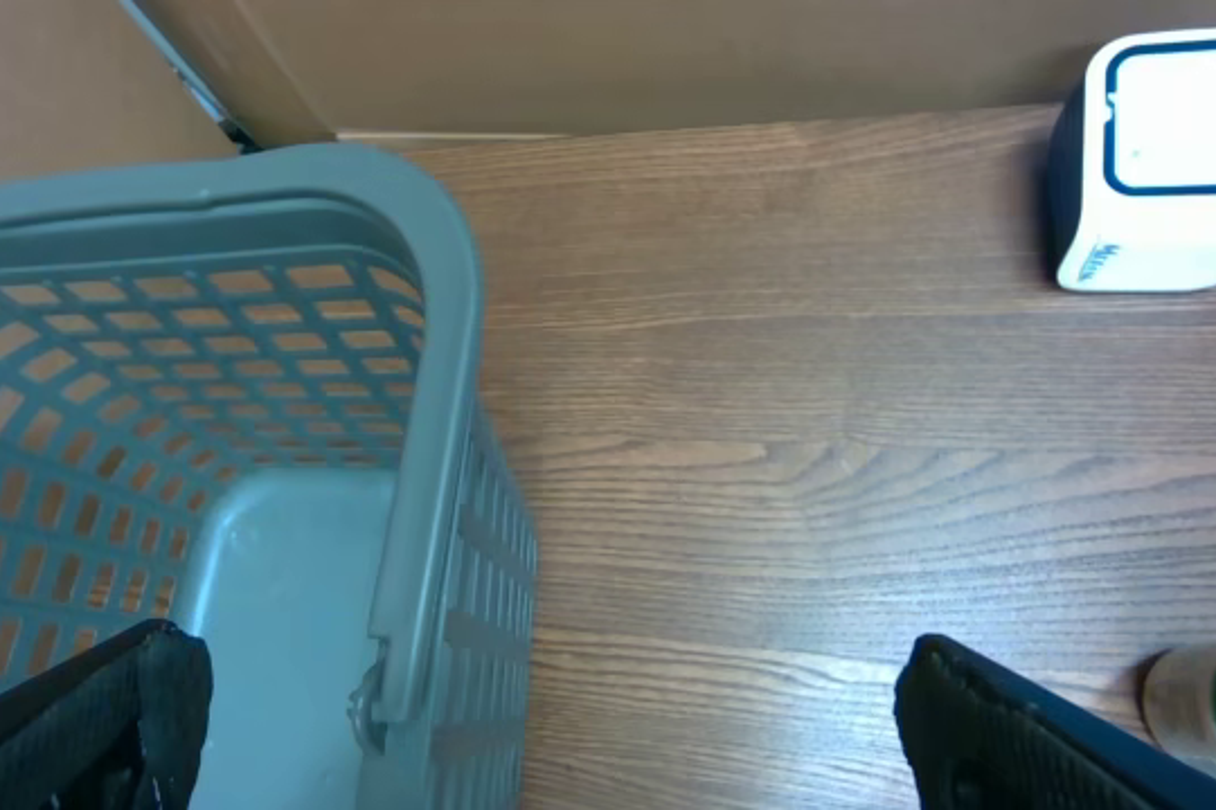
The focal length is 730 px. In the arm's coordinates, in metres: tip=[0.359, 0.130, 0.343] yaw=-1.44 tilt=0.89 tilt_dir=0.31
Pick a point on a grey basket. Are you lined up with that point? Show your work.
Grey basket: pixel (154, 426)
Going straight down, the gripper lands at: (675, 717)
Offset right in the image: about -0.282 m
Offset up in the image: about 0.150 m
Image right, in the arm's axes = (cos(yaw), sin(yaw)) = (cos(-1.44), sin(-1.44)) = (0.130, -0.991)
Image up, in the arm's axes = (-sin(yaw), cos(yaw)) = (0.991, 0.130)
Move = offset right * image right + offset up * image up = -0.282 * (0.130, -0.991) + 0.150 * (0.991, 0.130) = (0.112, 0.299) m
New position = tip + move = (0.359, 0.130) + (0.112, 0.299) = (0.471, 0.429) m
Distance to move = sqrt(0.112^2 + 0.299^2) = 0.319 m
Lined up (within 0.02 m)? 0.319 >= 0.02, so no
